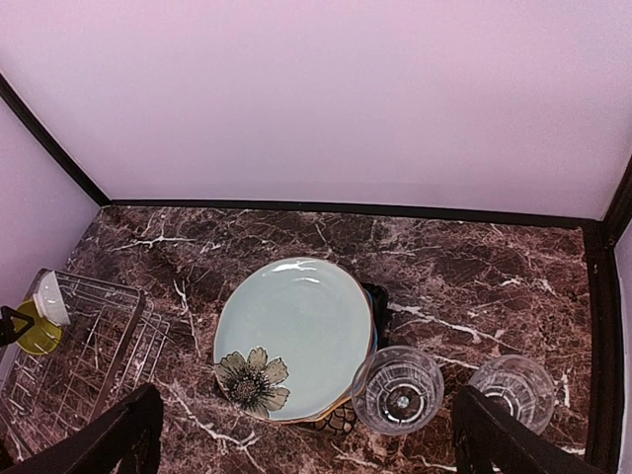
So is the spot at pixel (394, 158) further from the camera than 300 millimeters, would you say? True or false?
true
How far would I have to move to get from the spot at pixel (394, 158) to the spot at pixel (565, 338) in a straight line?
326 millimeters
Measure the straight-line distance from the spot at pixel (361, 319) to the spot at pixel (277, 349).
105 millimeters
dist the spot at pixel (201, 189) to the spot at pixel (196, 244)?
132 millimeters
From the camera's point of view, how much farther is the spot at pixel (201, 189) than the spot at pixel (361, 319)?
337 millimeters
Would the spot at pixel (196, 244) be more than 200 millimeters from the camera in this shot? True or false?
true
The spot at pixel (277, 349) is how far from the camera?
372 millimeters
